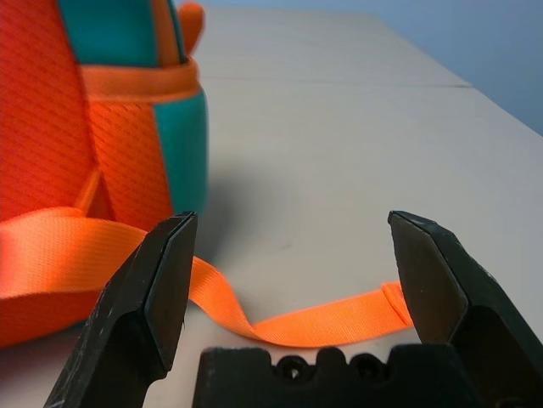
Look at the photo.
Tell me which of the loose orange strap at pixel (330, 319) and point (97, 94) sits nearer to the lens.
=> point (97, 94)
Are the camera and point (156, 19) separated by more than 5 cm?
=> yes
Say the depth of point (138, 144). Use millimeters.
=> 138 mm
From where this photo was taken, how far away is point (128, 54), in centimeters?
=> 12.7 cm
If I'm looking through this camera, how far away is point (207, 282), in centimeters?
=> 16.9 cm
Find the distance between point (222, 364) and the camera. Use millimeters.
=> 63 mm
